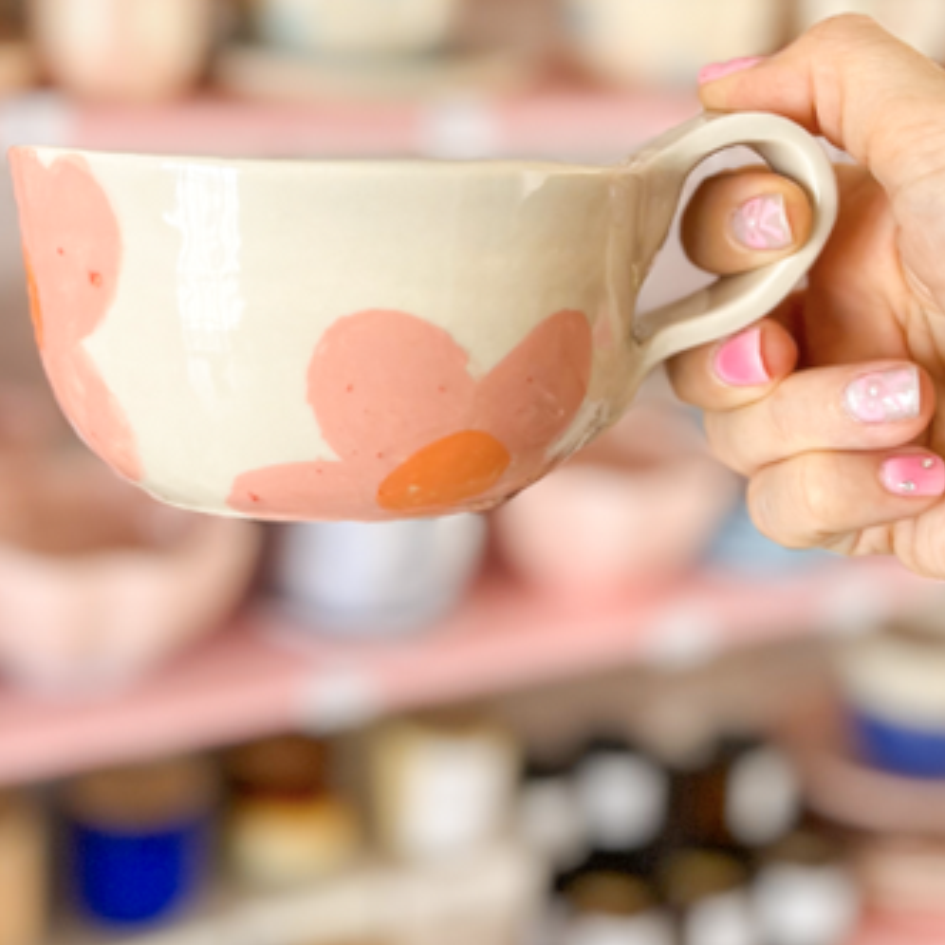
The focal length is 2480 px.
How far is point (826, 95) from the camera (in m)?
0.546
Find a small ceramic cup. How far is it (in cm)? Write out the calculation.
Location: (371, 314)
Endpoints: (41, 348), (804, 274)
Span in the image = sqrt((804 - 41)^2 + (348 - 274)^2) = 767 px
True span ≈ 14.8 cm
Distance from the camera = focal length * true span / span in the image = 2480 * 14.8 / 767 = 47.9 cm
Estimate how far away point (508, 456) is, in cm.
49.0
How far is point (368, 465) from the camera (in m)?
0.479
